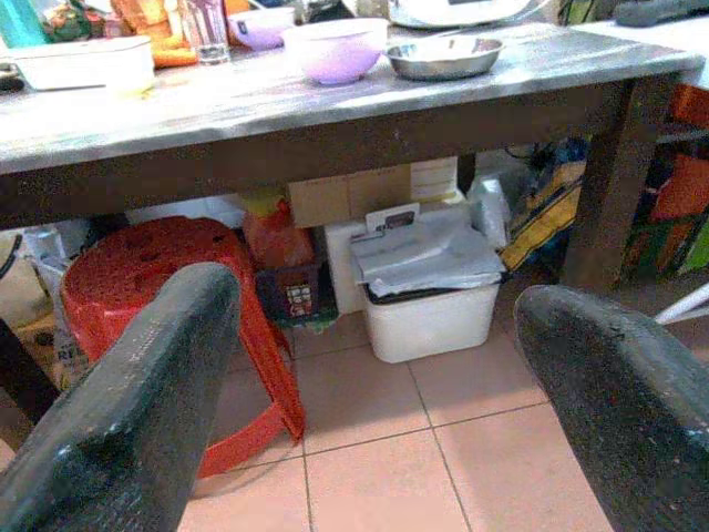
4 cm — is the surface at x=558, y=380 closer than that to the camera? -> no
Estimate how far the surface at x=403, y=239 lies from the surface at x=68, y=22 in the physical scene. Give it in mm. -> 807
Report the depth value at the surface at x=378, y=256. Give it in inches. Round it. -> 41
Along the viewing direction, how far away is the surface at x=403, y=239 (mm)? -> 1089
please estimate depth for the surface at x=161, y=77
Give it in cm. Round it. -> 77
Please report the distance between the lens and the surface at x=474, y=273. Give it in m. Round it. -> 1.00
